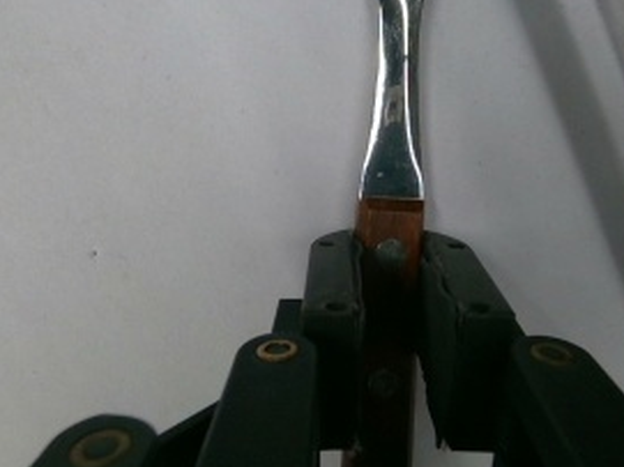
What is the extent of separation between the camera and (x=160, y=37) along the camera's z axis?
9.6 centimetres

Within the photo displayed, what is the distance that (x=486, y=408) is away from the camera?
70 millimetres

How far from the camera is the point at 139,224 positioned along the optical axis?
4.00 inches

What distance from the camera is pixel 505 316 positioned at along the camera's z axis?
6.7 cm

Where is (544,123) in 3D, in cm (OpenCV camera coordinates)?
(4.7, -2.2, 9.8)

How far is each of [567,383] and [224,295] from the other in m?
0.066

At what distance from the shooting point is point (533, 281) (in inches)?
4.05

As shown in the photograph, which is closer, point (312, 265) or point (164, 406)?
point (312, 265)

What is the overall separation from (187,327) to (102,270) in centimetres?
2.1

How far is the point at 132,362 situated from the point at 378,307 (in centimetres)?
5.5

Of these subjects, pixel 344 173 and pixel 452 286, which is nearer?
pixel 452 286

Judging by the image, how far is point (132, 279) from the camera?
0.339 ft

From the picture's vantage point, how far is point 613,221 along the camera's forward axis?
0.331ft

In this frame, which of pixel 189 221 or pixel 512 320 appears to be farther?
pixel 189 221

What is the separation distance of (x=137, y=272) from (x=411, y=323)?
0.056 m

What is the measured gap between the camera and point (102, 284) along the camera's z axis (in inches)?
4.08

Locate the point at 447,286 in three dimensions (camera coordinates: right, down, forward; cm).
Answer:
(2.0, 0.8, 7.4)

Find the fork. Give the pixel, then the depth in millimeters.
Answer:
(392, 132), 93 millimeters
